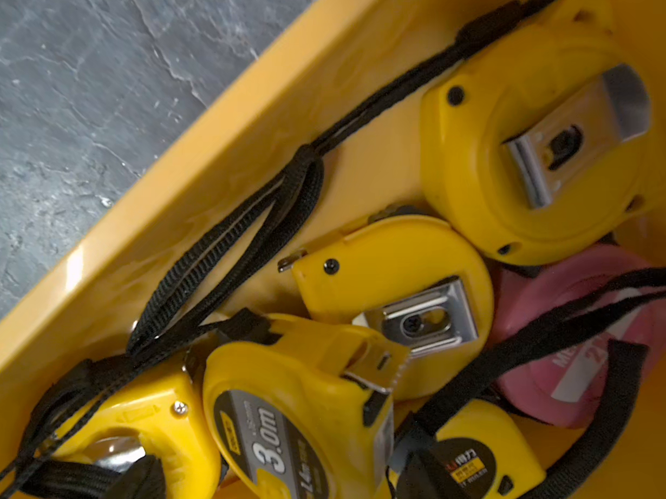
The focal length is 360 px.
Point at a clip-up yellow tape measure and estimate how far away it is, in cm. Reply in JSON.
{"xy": [298, 389], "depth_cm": 8.9}
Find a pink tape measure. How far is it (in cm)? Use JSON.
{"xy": [554, 389], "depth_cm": 11.9}
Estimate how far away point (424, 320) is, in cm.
10.8
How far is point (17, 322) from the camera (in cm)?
6.4
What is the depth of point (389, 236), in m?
0.10
